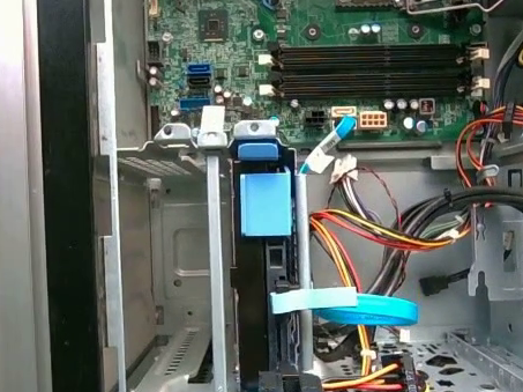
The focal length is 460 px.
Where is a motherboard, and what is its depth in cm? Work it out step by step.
Pixel: (294, 30)
Edge pixels: (148, 41), (482, 41)
Size in the image = 482 - 148 = 334 px
Real size ~ 24.0 cm
Depth = focal length * real size / size in the image = 460 * 24.0 / 334 = 33.1 cm
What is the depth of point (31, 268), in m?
0.353
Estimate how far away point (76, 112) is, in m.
0.174
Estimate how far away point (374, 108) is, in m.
0.329
